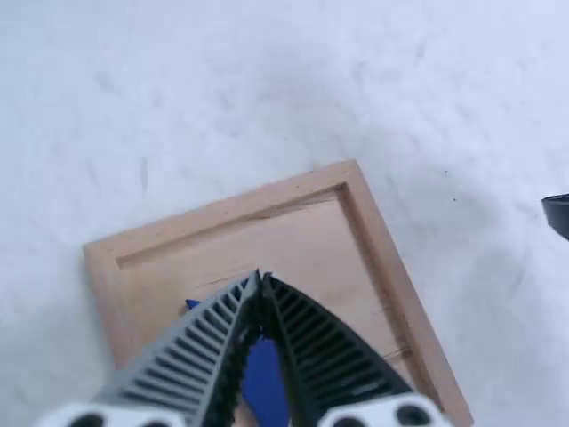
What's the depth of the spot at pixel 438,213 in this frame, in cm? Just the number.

19.2

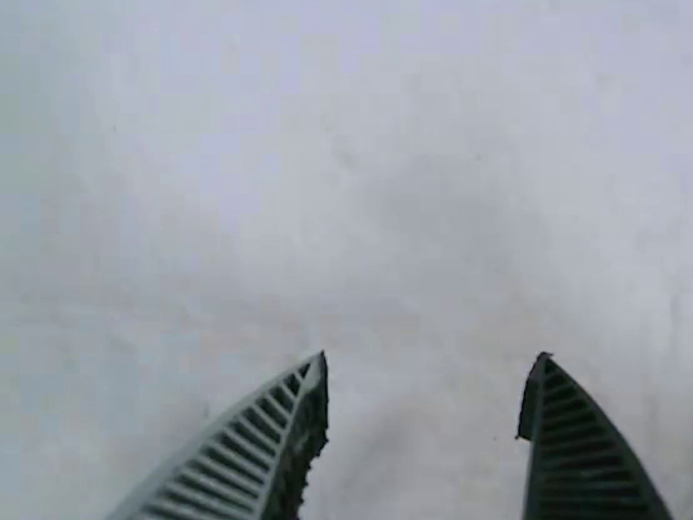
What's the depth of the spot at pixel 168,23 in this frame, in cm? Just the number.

16.8

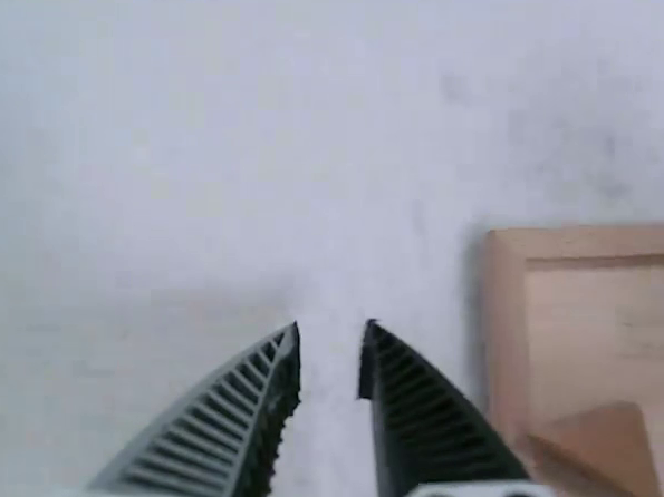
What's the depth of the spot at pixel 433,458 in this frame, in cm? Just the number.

8.1

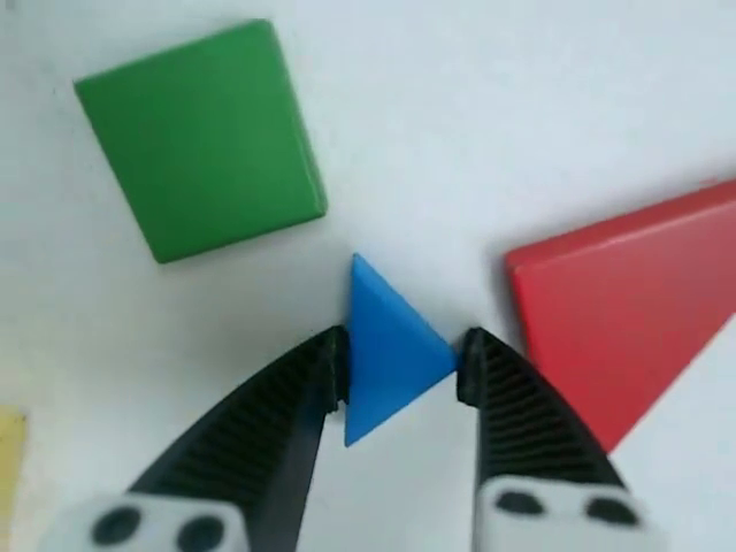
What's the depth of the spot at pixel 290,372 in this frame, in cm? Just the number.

10.6

